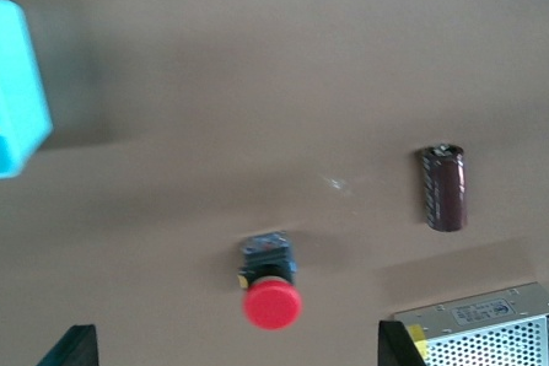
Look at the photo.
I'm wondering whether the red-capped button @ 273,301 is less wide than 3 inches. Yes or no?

Yes

